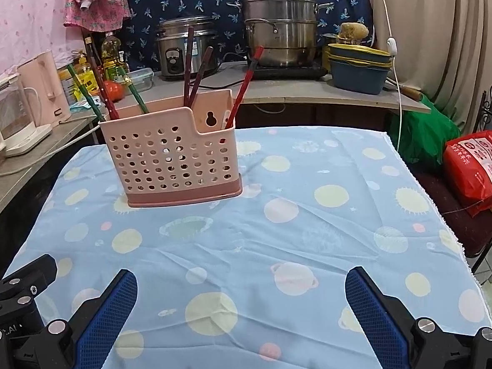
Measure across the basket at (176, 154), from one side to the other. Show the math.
Real size ≈ 15.9 cm
Opposite edges: (164, 98), (182, 204)
Apparent size = √((182 − 164)² + (204 − 98)²) = 108 px
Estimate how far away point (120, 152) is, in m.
0.329
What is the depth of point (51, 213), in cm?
39.2
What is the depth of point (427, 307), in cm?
20.9
